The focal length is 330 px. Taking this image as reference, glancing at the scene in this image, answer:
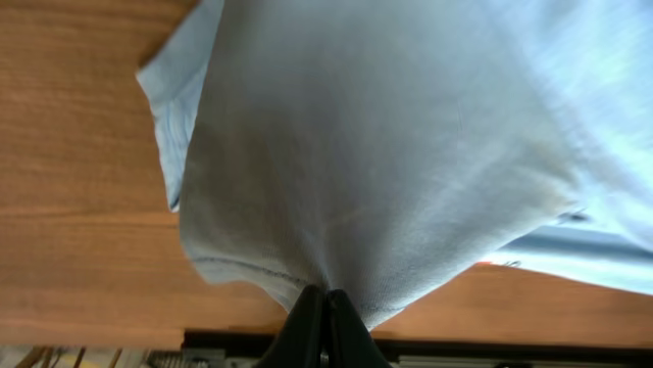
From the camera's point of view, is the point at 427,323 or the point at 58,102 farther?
the point at 427,323

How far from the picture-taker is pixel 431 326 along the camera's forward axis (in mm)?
380

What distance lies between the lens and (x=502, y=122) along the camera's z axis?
19.6 centimetres

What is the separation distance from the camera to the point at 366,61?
169 millimetres

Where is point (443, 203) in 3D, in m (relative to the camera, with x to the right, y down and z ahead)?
(0.075, 0.012, 0.216)

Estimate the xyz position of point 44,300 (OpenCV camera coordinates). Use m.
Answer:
(-0.293, 0.119, 0.338)

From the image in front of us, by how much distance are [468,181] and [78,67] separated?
0.235m

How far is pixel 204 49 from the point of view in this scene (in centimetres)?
16.7

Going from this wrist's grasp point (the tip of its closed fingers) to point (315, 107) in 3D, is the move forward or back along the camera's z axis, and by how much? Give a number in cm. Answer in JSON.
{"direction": "forward", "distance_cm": 8.3}

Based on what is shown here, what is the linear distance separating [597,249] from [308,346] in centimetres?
30.2

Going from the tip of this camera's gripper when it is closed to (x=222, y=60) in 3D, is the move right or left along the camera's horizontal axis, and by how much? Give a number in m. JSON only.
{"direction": "left", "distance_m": 0.052}

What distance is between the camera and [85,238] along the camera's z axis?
0.888 ft

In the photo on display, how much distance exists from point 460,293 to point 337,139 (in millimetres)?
234

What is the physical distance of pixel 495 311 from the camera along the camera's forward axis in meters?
0.355

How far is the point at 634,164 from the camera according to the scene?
21.3cm

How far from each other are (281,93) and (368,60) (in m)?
0.048

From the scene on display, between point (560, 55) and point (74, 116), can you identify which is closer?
point (560, 55)

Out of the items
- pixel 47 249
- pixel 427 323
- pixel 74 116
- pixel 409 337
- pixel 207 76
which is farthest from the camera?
pixel 409 337

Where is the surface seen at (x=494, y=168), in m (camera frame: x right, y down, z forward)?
(0.106, -0.011, 0.211)

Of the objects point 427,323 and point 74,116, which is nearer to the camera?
point 74,116

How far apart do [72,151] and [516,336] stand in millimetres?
481

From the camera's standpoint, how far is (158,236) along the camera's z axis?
0.269m

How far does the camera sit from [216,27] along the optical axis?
15.9 cm

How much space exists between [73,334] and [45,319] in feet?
0.132

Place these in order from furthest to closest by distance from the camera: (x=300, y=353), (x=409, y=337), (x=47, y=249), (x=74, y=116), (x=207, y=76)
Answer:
1. (x=409, y=337)
2. (x=47, y=249)
3. (x=74, y=116)
4. (x=207, y=76)
5. (x=300, y=353)

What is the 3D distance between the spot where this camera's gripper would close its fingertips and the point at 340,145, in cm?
10.9

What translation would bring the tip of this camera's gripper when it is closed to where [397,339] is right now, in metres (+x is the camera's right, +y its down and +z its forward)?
(0.086, 0.156, 0.309)
